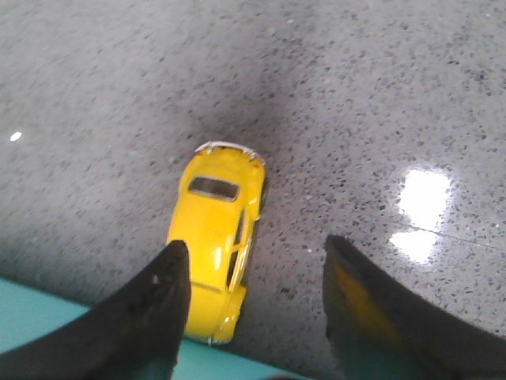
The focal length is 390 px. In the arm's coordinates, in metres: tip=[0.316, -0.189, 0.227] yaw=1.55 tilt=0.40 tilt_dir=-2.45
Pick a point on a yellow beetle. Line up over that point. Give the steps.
Yellow beetle: pixel (224, 180)
Going straight down, the gripper lands at: (298, 224)
Error right in the picture ≈ -0.037 m
Error up in the picture ≈ 0.025 m
Picture right, in the arm's axes = (cos(yaw), sin(yaw)) = (cos(1.55), sin(1.55)) = (0.021, 1.000)
Picture up, in the arm's axes = (-sin(yaw), cos(yaw)) = (-1.000, 0.021)
Move = error right × picture right + error up × picture up = -0.037 × (0.021, 1.000) + 0.025 × (-1.000, 0.021) = (-0.026, -0.036) m
Target = tip + move = (0.316, -0.189) + (-0.026, -0.036) = (0.290, -0.225) m
Distance to move = √((-0.026)² + (-0.036)²) = 0.044 m
Lined up before the move (within 0.02 m)? 0.044 ≥ 0.02, so no
